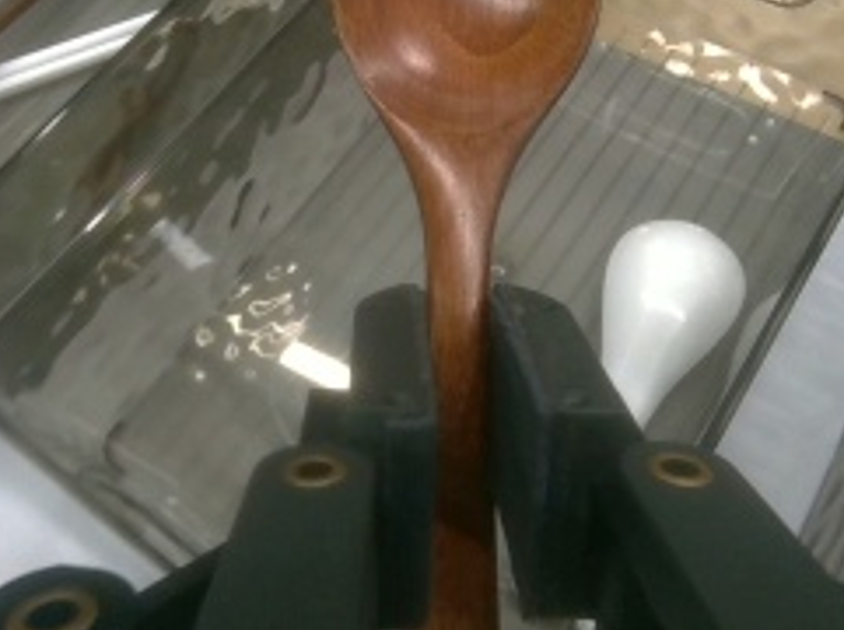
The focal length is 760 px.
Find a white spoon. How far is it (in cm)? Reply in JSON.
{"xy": [667, 299], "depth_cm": 23.2}
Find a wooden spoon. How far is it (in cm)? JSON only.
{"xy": [464, 85], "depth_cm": 8.7}
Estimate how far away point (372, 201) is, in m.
0.277
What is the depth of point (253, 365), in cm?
25.4
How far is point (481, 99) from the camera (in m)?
0.087
